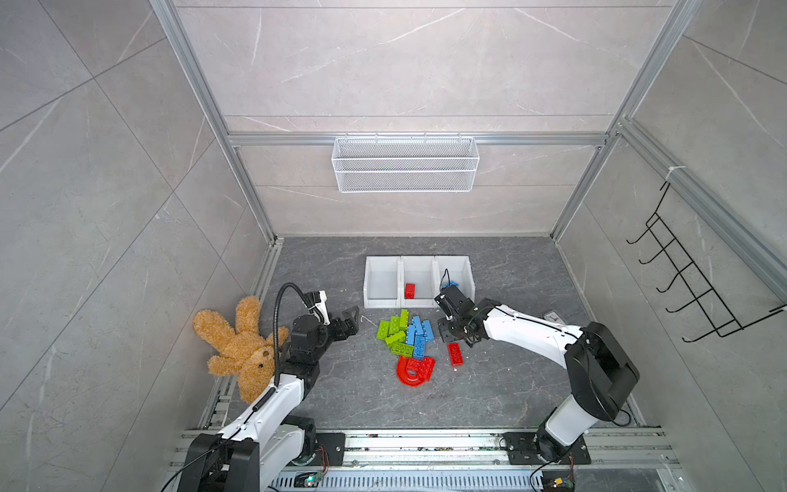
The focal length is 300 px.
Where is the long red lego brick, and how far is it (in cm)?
(455, 353), 90.2 cm
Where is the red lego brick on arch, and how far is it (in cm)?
(425, 367), 86.1 cm
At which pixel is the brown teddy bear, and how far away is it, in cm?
(246, 355), 82.5 cm
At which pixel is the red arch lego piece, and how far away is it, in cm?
(405, 376), 86.3 cm
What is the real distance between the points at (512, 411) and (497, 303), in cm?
37.3
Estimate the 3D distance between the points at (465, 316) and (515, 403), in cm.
36.0
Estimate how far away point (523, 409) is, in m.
0.815
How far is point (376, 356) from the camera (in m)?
0.910
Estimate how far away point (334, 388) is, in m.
0.850
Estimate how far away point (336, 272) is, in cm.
111.3
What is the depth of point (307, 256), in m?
1.161
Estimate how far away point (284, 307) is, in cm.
102.3
